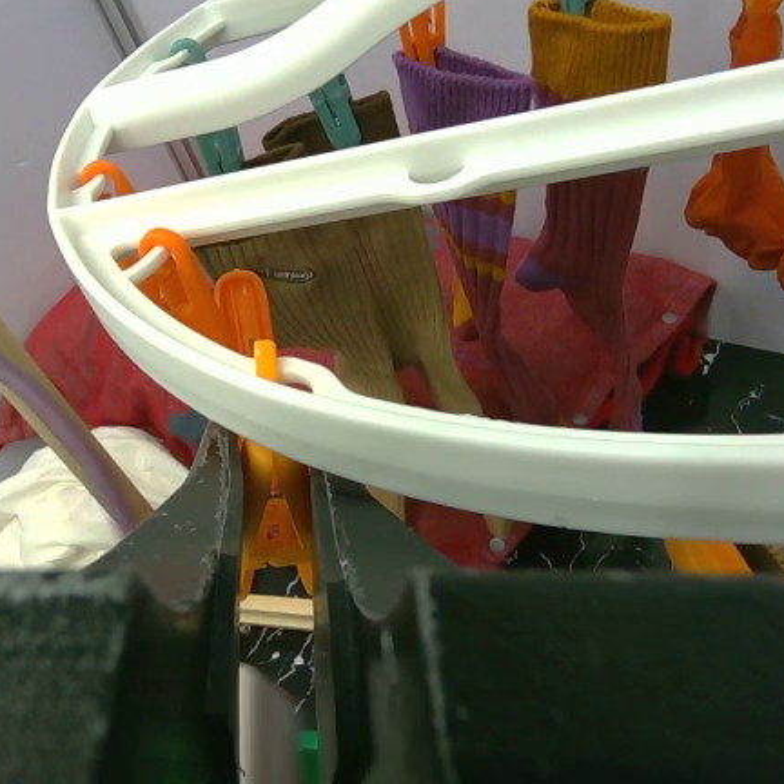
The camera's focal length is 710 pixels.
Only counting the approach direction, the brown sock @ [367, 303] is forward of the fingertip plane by 18 cm.
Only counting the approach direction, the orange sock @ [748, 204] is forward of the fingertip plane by 20 cm.
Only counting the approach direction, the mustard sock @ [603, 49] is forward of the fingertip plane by 23 cm.
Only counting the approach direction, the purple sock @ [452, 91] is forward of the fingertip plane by 22 cm.
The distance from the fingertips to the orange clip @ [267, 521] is 2 cm.
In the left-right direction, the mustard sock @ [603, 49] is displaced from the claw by 14 cm right.
